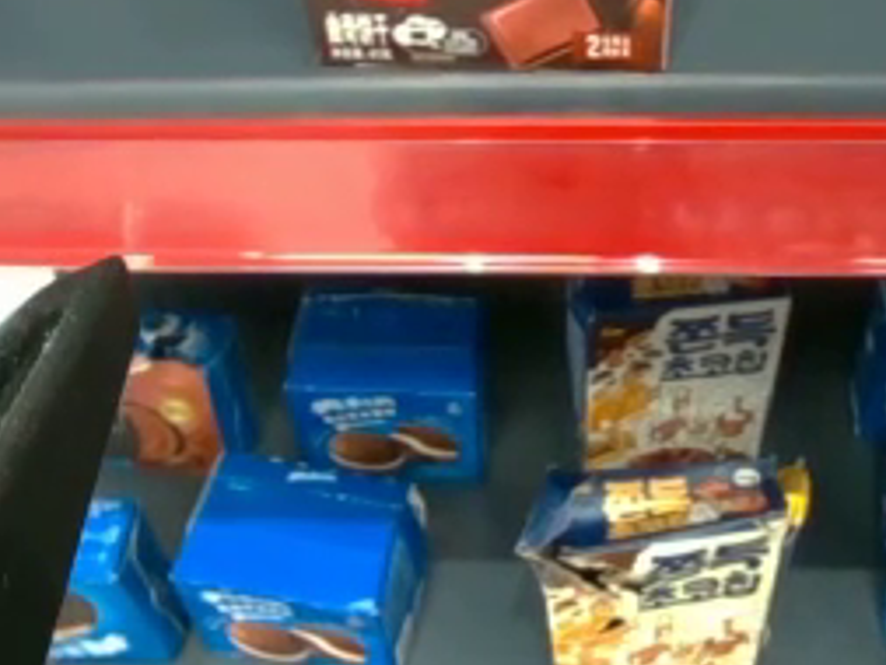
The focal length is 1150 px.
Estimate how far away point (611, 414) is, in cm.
60.4
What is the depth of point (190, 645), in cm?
58.1
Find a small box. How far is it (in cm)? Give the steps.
Pixel: (299, 575)
Edges: (281, 661), (322, 470)
Apparent size = sqrt((322 - 281)**2 + (661 - 470)**2) = 195 px
Real size ~ 9.6 cm
Depth = focal length * real size / apparent size = 1150 * 9.6 / 195 = 56.6 cm
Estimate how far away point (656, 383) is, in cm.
58.6
